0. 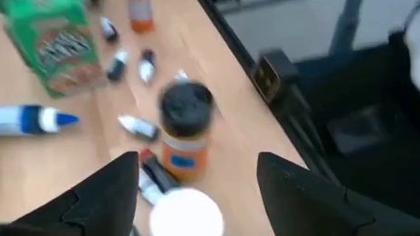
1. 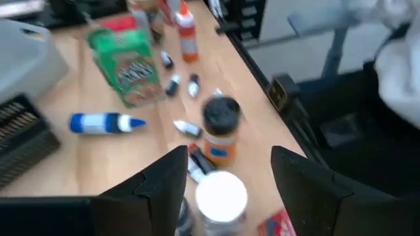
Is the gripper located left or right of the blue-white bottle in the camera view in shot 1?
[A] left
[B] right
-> [B]
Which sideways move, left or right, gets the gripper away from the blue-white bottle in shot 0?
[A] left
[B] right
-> [B]
